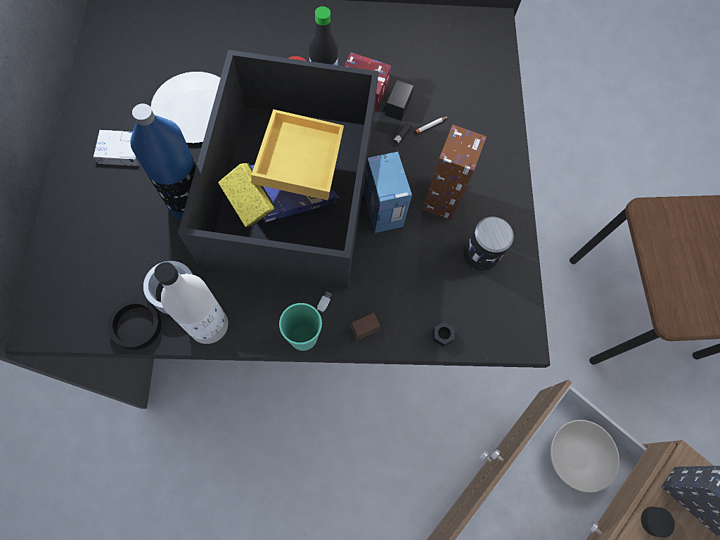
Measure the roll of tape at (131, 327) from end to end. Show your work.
Physical size ≈ 9.7 cm
Opposite edges: (117, 342), (153, 306)
Apparent size = √((153 − 117)² + (342 − 306)²) = 51 px
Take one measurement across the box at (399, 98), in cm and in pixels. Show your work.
Physical size ≈ 7.9 cm
Opposite edges: (391, 117), (406, 83)
Apparent size = √((406 − 391)² + (117 − 83)²) = 37 px
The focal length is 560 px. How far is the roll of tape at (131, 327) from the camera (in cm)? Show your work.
Distance = focal length × physical size / apparent size = 560 × 9.7 / 51 = 106.5 cm
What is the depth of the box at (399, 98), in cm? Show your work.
Distance = focal length × physical size / apparent size = 560 × 7.9 / 37 = 119.6 cm
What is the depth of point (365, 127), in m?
1.06
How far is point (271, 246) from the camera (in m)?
0.97
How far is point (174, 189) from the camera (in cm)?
103.3
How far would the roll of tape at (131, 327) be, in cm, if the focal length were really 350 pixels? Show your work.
Distance = focal length × physical size / apparent size = 350 × 9.7 / 51 = 66.6 cm
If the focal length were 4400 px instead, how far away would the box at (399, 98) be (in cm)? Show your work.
Distance = focal length × physical size / apparent size = 4400 × 7.9 / 37 = 939.5 cm
